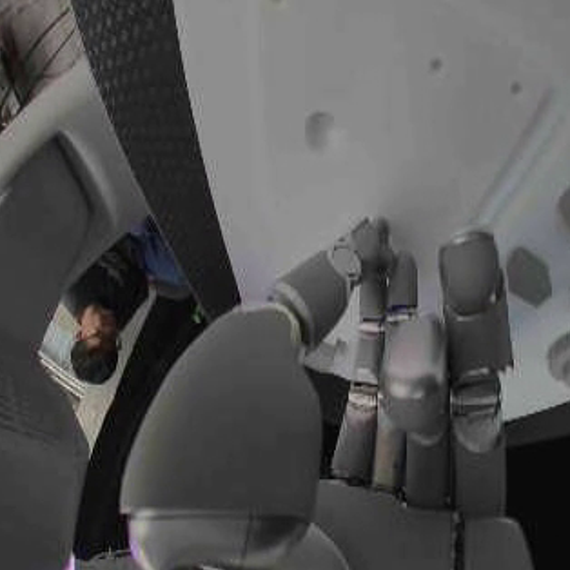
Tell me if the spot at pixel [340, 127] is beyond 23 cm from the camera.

No.

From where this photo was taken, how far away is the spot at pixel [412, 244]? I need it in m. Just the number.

0.133

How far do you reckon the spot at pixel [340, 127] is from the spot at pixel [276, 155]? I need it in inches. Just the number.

1.6

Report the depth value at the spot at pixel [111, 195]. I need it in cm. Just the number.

27.1

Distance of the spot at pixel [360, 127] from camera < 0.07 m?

No.

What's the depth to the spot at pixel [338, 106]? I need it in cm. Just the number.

10.2

